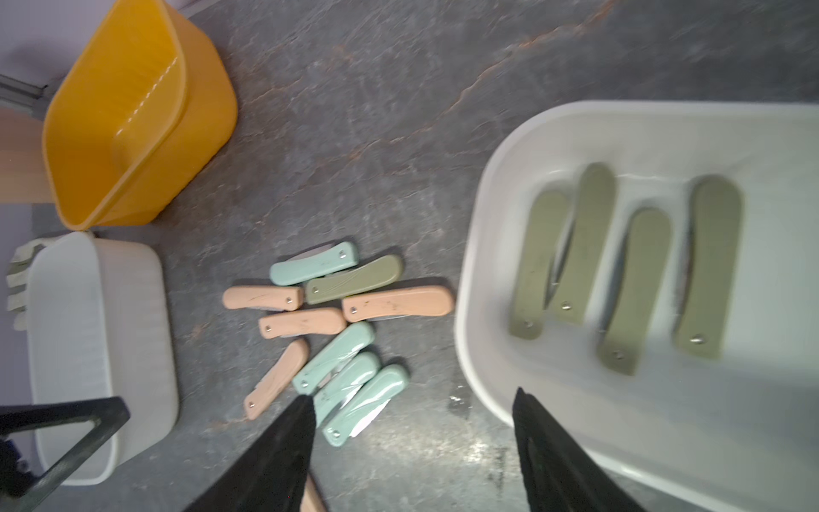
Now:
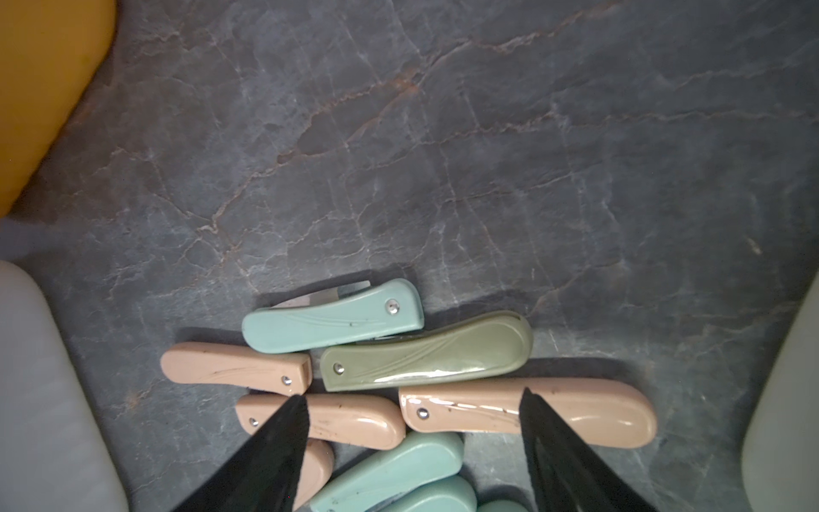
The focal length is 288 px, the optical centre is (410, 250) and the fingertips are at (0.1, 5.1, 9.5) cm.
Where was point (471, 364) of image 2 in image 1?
[374, 279]
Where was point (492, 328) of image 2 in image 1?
[383, 260]
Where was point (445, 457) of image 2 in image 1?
[363, 333]
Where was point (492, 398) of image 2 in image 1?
[383, 296]
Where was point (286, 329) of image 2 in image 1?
[292, 269]
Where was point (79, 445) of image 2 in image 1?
[161, 357]
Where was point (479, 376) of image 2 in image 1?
[378, 286]
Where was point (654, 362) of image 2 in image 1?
[456, 276]
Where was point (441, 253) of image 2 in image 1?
[367, 229]
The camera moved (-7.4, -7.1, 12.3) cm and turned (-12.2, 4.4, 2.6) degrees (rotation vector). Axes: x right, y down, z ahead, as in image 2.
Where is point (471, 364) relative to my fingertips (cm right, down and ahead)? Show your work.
Same point in image 1: (374, 279)
Lens distortion: small
With the camera's turn undone = (374, 279) rotated by (12.2, -4.4, -2.6) degrees = (351, 220)
Parallax in y = 220 − 364 = -144 px
Pixels from centre = 220 − 250 = -30 px
Depth = (focal length × move down − pixels from centre × move ahead) ÷ parallax = (288 × (-7.1) − (-30) × 12.3) ÷ (-144) = (-2044.8 − (-369)) ÷ (-144) = -1675.8 ÷ (-144) = 11.6 cm
Right of the camera ≈ 2.5 cm
Down from the camera ≈ 4.3 cm
From the fingertips = (right, down, depth) − fingertips = (2.5, 4.3, 11.6) − (0.1, 5.1, 9.5) = (2.4, -0.8, 2.1) cm
Between the fingers? no
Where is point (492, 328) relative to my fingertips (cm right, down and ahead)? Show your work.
Same point in image 1: (383, 260)
Lens distortion: small
With the camera's turn undone = (383, 260) rotated by (12.2, -4.4, -2.6) degrees = (359, 200)
Parallax in x = 359 − 492 = -133 px
Pixels from centre = 359 − 410 = -51 px
Depth = (focal length × move right − pixels from centre × move ahead) ÷ parallax = (288 × (-7.4) − (-51) × 12.3) ÷ (-133) = (-2131.2 − (-627.3)) ÷ (-133) = -1503.9 ÷ (-133) = 11.3 cm
Right of the camera ≈ 3.3 cm
Down from the camera ≈ 2.9 cm
From the fingertips = (right, down, depth) − fingertips = (3.3, 2.9, 11.3) − (0.1, 5.1, 9.5) = (3.2, -2.2, 1.8) cm
Between the fingers? no
